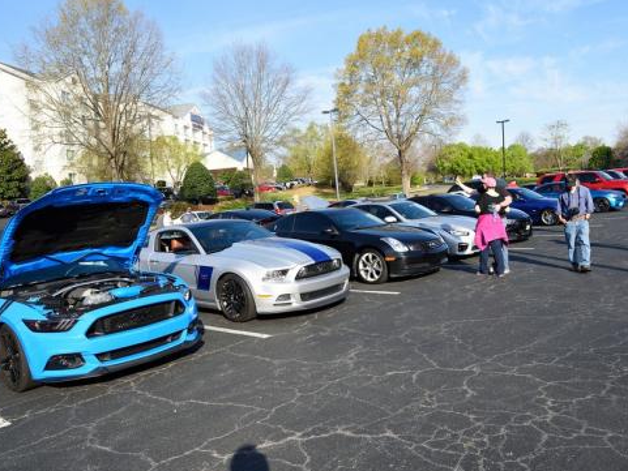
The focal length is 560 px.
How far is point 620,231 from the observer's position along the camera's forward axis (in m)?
14.4

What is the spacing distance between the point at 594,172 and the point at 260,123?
75.7 feet

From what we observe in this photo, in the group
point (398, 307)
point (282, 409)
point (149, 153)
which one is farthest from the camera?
point (149, 153)

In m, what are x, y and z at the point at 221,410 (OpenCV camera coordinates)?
(-0.75, 1.42, 4.63)

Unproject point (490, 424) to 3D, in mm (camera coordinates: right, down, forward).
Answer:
(1237, 1327, 3922)

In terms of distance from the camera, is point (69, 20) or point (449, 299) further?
point (69, 20)

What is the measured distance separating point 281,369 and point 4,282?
3.01 metres

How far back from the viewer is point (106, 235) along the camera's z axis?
651 cm

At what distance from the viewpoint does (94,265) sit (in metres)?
6.44

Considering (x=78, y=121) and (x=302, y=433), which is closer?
(x=302, y=433)

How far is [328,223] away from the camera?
10455 mm

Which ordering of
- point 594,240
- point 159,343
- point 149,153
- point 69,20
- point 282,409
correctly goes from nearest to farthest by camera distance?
point 282,409, point 159,343, point 594,240, point 69,20, point 149,153

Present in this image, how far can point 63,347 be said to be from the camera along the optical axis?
5.10 metres

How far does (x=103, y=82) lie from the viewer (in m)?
31.5

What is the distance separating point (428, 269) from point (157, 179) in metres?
60.3

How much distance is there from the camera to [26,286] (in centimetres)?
590

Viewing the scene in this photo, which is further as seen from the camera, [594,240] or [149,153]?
[149,153]

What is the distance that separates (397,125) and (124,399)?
39.5m

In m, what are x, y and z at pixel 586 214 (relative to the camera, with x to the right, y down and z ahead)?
(4.47, -0.34, 9.02)

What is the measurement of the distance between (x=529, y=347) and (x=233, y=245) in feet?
15.0

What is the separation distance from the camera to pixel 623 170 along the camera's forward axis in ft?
87.8

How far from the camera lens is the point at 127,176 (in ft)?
114

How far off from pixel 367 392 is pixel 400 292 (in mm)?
4315
